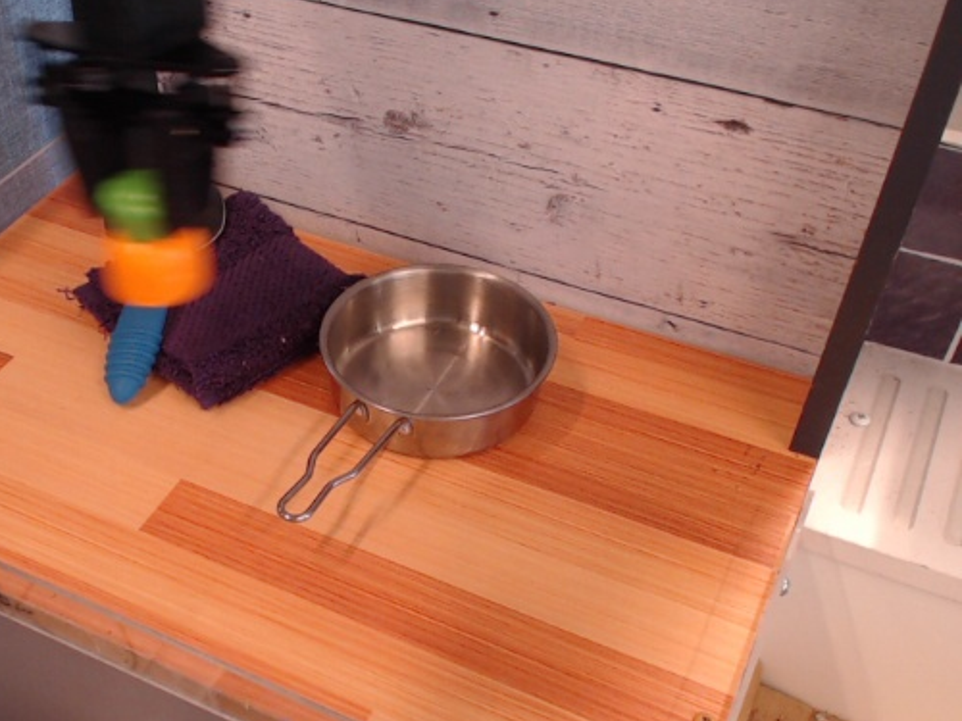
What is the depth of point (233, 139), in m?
0.41
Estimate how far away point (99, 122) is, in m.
0.45
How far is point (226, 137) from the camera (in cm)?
41.1
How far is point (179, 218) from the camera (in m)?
0.44
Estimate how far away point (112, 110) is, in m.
0.43
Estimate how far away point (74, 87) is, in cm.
43.5
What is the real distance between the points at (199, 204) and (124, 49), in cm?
6.5
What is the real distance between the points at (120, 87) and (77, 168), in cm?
3.6
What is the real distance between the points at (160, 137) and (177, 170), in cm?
1.3
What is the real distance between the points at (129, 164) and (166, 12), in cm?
7.2
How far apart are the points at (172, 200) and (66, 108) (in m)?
0.05
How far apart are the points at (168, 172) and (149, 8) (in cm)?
5.6
